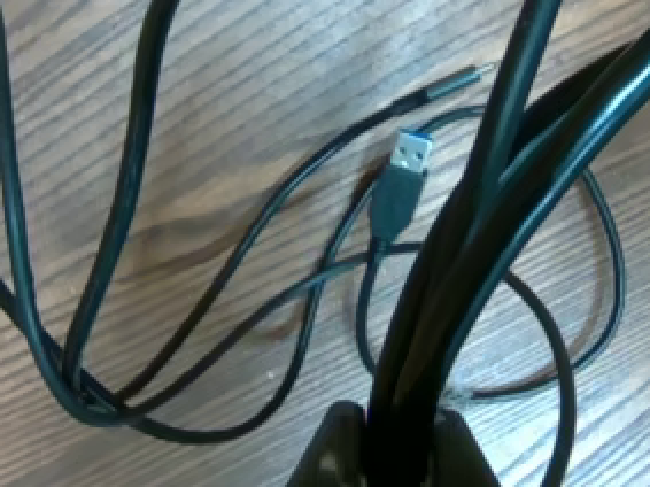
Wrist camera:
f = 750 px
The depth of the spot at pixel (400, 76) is 305 millimetres.
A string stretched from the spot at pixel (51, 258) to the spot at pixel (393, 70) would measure 157 millimetres.
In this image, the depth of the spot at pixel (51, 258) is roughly 313 millimetres.
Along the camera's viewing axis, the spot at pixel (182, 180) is 309 millimetres out.
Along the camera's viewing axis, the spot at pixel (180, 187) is 310 millimetres out.
